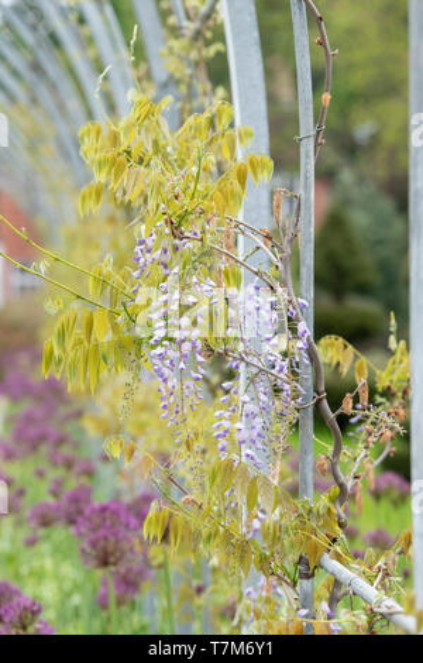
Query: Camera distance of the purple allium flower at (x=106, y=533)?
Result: 1.636 metres.
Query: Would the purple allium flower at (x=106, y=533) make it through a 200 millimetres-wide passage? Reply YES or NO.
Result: YES.
